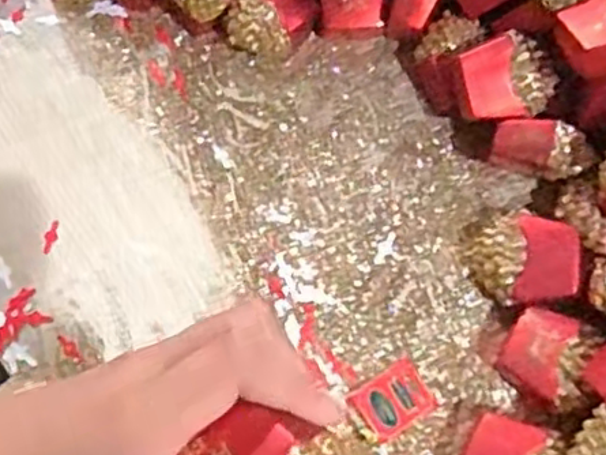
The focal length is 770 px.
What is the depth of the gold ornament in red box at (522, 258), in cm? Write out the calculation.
Endpoints: (462, 257), (583, 257)
True size ≈ 9.8 cm
Size in the image = 583 - 462 = 121 px
Distance from the camera = focal length × true size / size in the image = 770 × 9.8 / 121 = 62.4 cm
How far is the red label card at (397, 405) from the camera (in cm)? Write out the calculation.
Endpoints: (358, 422), (422, 379)
True size ≈ 6.2 cm
Size in the image = √((422 - 358)² + (422 - 379)²) = 77 px
Distance from the camera = focal length × true size / size in the image = 770 × 6.2 / 77 = 62.0 cm
